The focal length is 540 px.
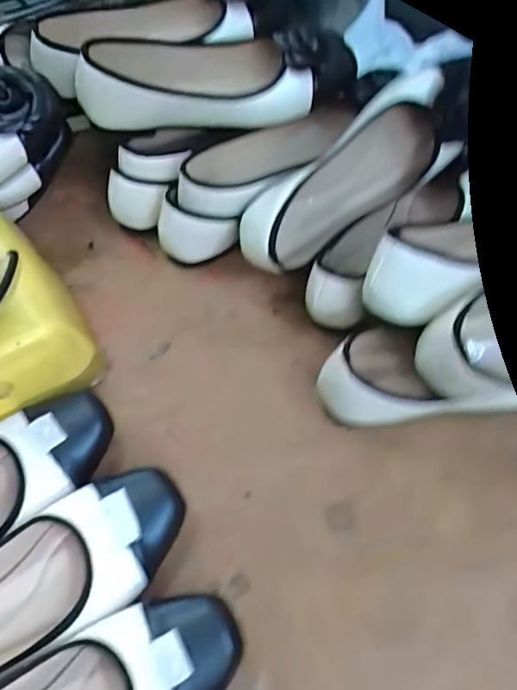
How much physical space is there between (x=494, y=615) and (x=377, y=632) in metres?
0.078

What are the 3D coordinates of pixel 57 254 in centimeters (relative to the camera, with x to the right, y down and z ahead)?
(-19.8, -8.8, 52.9)

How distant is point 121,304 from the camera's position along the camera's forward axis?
488 mm

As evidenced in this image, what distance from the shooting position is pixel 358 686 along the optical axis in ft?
1.107

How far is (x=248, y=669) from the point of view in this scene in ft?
1.119

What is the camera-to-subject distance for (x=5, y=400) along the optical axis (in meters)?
0.392

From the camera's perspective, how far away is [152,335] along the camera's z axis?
467 mm

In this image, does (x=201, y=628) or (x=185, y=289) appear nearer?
(x=201, y=628)

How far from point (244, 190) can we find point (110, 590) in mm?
309

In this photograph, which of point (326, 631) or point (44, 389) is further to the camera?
point (44, 389)

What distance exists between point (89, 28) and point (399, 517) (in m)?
0.486

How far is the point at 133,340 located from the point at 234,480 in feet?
0.508

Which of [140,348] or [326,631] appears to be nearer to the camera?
[326,631]

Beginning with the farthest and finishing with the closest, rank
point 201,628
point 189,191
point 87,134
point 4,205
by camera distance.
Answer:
point 87,134 > point 4,205 > point 189,191 > point 201,628

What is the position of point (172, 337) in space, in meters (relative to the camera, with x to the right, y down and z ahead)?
(-0.074, -0.006, 0.464)

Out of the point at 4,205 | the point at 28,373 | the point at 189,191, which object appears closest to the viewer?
the point at 28,373

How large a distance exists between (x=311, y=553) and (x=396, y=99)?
343 millimetres

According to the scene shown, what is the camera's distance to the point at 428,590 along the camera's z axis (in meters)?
0.362

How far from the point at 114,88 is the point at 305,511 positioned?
362mm

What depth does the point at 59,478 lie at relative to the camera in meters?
0.376

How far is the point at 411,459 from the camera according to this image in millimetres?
401

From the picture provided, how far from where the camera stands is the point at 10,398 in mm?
393

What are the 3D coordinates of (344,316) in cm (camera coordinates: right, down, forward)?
(6.8, -2.3, 42.6)
